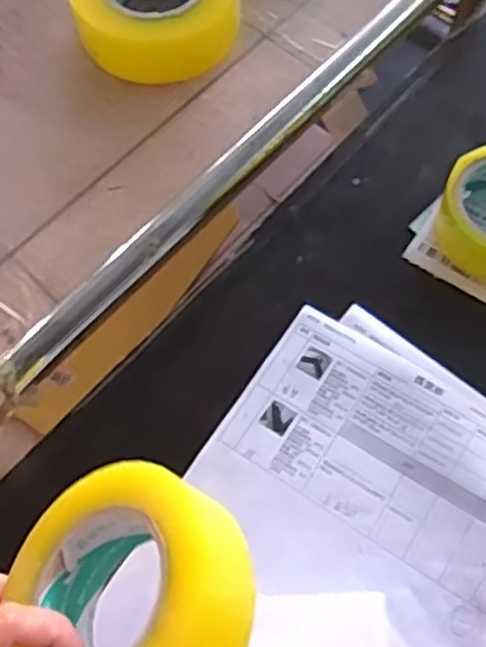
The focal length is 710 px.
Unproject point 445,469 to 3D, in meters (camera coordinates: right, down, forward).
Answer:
(0.130, 0.094, 0.452)

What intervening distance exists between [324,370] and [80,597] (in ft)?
0.696

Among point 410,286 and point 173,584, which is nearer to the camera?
point 173,584

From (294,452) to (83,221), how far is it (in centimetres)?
22.2

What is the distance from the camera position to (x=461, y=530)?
43.8 centimetres

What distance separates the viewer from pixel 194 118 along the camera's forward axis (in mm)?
539

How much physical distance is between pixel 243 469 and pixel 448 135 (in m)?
0.314

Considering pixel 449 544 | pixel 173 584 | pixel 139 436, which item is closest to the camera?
pixel 173 584

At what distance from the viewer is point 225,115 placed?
1.776 feet

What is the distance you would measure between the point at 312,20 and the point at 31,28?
23.0 cm

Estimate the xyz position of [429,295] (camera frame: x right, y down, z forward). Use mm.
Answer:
(137, -21, 518)

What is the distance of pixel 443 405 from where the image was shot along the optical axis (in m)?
0.469

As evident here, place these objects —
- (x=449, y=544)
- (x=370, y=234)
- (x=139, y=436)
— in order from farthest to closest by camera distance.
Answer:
1. (x=370, y=234)
2. (x=139, y=436)
3. (x=449, y=544)

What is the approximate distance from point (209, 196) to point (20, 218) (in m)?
0.141

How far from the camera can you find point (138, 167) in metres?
0.524

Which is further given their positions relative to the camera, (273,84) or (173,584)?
(273,84)

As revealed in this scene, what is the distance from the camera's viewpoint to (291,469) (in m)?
0.463

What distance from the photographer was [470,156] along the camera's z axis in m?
0.511

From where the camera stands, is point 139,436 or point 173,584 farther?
point 139,436

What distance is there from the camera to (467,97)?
57.8 centimetres

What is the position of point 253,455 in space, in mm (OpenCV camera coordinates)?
(7, 88, 468)

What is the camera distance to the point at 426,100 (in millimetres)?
581

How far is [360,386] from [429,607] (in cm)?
14.4
